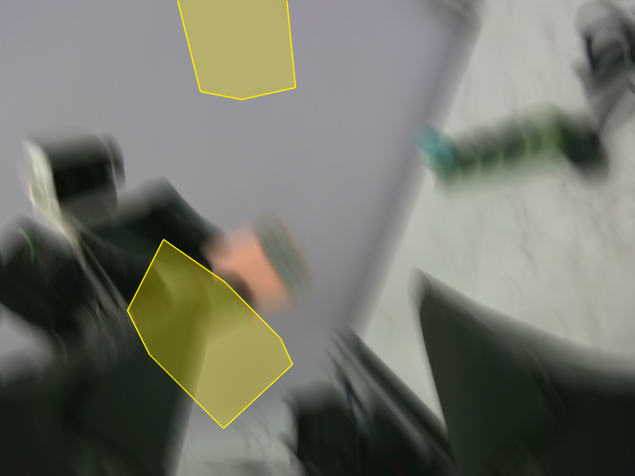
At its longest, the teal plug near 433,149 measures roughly 0.057 m.
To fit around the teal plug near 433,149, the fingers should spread 0.036 m.
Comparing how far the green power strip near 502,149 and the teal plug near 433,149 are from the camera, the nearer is the green power strip.
